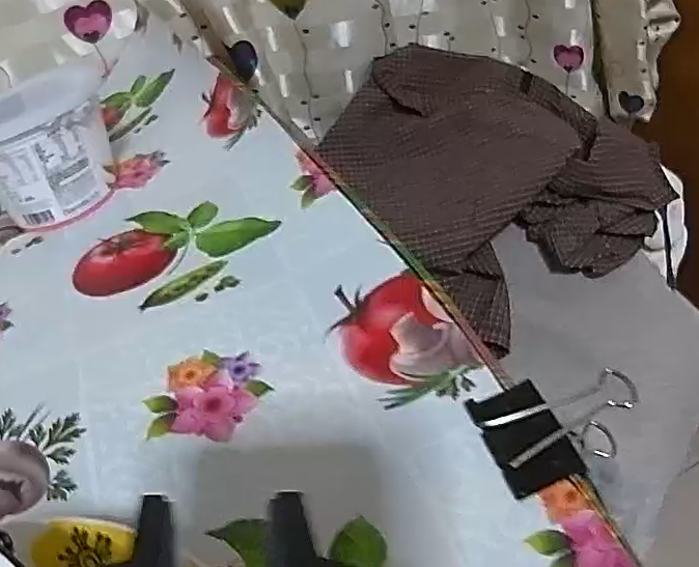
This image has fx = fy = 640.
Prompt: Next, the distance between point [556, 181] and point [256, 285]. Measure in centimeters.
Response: 39.2 centimeters

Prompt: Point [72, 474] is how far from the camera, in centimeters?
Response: 25.5 centimeters

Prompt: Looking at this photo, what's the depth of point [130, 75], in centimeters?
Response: 60.4 centimeters

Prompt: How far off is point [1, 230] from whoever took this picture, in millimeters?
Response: 441 millimeters

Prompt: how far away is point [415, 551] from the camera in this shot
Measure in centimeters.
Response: 21.6 centimeters

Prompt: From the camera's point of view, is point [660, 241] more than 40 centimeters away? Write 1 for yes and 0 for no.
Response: 1

